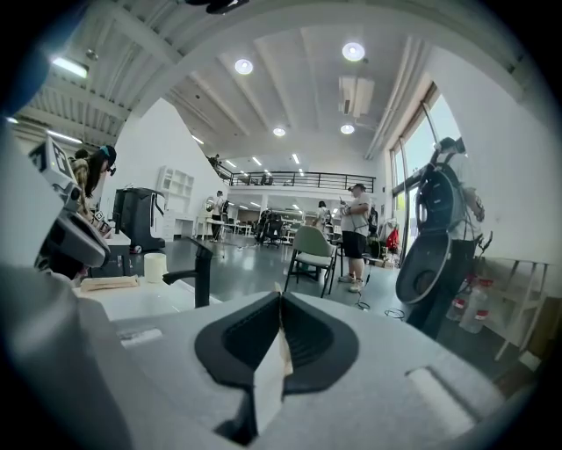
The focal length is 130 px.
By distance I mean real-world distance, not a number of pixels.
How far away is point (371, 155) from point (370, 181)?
1.260m

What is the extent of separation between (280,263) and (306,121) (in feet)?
21.895

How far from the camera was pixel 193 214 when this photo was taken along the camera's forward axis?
12.293 ft

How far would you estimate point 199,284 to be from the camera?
29.0cm

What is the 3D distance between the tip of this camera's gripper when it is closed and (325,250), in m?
1.232

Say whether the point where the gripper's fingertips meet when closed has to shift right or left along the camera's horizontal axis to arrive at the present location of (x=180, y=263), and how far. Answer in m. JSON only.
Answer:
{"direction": "left", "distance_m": 1.579}

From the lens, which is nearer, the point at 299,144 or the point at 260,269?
the point at 260,269

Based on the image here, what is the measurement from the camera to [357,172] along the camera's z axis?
5582 millimetres

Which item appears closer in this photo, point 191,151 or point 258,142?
point 191,151

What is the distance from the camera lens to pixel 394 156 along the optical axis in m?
3.884

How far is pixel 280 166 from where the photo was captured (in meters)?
7.681

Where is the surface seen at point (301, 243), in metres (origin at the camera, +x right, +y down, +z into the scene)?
(0.196, 0.175, 1.355)

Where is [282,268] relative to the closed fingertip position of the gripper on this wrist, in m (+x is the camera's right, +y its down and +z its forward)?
(0.000, 0.741, 2.304)

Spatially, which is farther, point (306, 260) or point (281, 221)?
point (281, 221)

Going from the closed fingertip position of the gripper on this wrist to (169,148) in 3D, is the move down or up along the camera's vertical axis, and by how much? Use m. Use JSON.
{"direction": "up", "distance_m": 2.110}

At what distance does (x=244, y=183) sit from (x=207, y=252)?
795.6cm

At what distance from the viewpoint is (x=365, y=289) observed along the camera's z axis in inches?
66.57

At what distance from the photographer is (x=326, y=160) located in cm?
607.5

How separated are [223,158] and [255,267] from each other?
25.859ft

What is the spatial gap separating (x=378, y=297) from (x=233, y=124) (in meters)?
8.871

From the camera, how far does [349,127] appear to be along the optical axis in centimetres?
406.1

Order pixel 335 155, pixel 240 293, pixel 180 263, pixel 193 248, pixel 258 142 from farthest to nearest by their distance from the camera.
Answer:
1. pixel 258 142
2. pixel 335 155
3. pixel 193 248
4. pixel 180 263
5. pixel 240 293

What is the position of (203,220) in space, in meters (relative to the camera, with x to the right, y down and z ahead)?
(-2.683, -0.203, 4.076)

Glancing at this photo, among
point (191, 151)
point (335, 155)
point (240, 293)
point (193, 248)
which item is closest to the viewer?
point (240, 293)

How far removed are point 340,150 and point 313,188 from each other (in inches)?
96.21

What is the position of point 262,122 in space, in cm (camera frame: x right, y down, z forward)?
(-105.2, -553.0, 596.6)

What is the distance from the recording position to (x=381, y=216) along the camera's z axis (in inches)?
174.89
